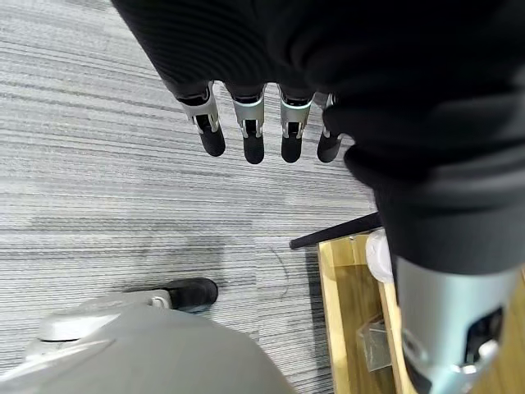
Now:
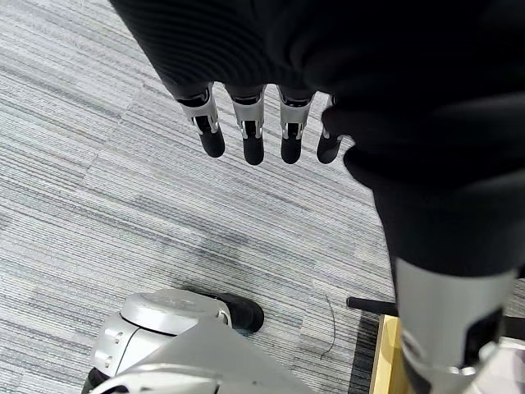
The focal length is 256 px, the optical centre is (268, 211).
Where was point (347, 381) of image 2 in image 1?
[309, 310]
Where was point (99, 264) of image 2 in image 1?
[19, 303]
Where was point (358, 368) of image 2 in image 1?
[315, 296]
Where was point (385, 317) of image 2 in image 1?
[320, 244]
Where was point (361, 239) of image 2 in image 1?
[288, 187]
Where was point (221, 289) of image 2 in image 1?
[165, 279]
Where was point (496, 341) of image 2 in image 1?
on the gripper
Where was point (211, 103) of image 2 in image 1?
on the gripper
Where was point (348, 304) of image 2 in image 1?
[291, 247]
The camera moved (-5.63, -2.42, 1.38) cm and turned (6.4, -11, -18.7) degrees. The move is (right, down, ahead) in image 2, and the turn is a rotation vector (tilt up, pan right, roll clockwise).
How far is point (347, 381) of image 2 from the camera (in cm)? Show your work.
Match in image 1: (309, 310)
Lens distortion: small
Without the rotation = (309, 310) rotated by (-6.4, 11, 18.7) degrees = (322, 366)
Parallax in x = 322 - 347 = -25 px
Pixels from centre = 322 - 268 = 54 px
Depth = (focal length * move right - pixels from centre * move ahead) / parallax = (256 * (-5.63) - 54 * 1.38) / (-25) = (-1441.28 - 74.52) / (-25) = -1515.8 / (-25) = 60.6 cm
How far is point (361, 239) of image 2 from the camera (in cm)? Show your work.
Match in image 1: (288, 187)
Lens distortion: small
Without the rotation = (288, 187) rotated by (-6.4, 11, 18.7) degrees = (340, 231)
Parallax in x = 340 - 361 = -21 px
Pixels from centre = 340 - 268 = 72 px
Depth = (focal length * move right - pixels from centre * move ahead) / parallax = (256 * (-5.63) - 72 * 1.38) / (-21) = (-1441.28 - 99.36) / (-21) = -1540.64 / (-21) = 73.4 cm
